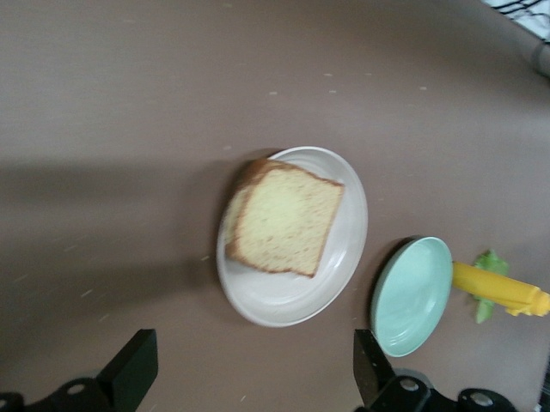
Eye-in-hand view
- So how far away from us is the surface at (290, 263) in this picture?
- 35.1cm.
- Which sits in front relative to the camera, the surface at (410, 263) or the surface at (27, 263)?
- The surface at (27, 263).
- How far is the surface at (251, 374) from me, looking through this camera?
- 38.7cm.
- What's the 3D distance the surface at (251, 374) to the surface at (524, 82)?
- 74.5cm.
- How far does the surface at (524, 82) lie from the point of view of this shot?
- 66.4cm.
